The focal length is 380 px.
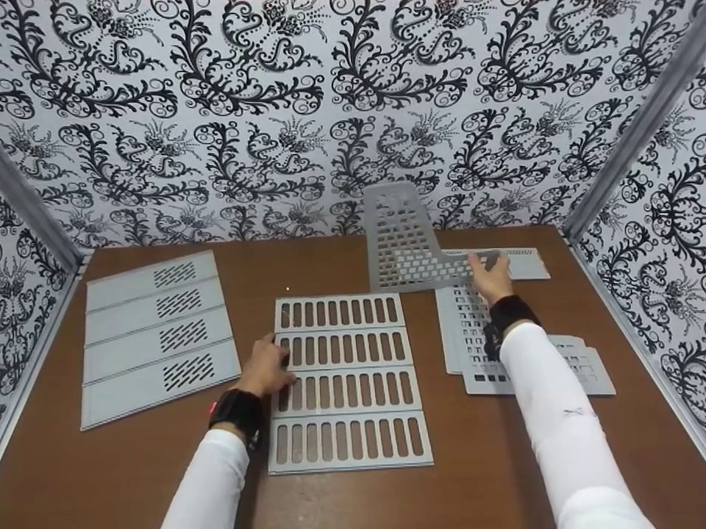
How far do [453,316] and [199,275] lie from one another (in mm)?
542

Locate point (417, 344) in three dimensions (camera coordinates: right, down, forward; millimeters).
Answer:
(121, 151, 734)

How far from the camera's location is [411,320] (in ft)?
2.522

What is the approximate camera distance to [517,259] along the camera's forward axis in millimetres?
866

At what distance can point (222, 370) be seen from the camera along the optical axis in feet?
2.243

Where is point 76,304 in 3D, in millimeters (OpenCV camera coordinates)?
(-574, 84, 763)

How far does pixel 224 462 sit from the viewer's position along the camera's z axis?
0.459 metres

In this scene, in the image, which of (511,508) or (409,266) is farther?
(409,266)

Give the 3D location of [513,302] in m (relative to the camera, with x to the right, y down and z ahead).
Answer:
(0.248, 0.059, 0.614)

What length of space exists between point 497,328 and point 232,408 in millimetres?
413

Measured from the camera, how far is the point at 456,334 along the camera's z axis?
745 mm

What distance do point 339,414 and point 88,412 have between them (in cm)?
42.3

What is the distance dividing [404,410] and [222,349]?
34.6 cm

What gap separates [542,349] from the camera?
515 millimetres

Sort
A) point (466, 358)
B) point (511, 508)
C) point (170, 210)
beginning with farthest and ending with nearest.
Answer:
point (170, 210)
point (466, 358)
point (511, 508)

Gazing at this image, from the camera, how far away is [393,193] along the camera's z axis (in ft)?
2.072

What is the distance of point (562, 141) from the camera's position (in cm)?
78.1

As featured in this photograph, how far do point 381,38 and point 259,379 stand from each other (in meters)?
0.533

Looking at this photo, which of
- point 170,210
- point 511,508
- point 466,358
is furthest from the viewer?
point 170,210

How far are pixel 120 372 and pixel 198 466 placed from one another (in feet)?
1.082

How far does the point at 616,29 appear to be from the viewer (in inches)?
24.56

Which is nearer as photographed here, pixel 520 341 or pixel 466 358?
pixel 520 341
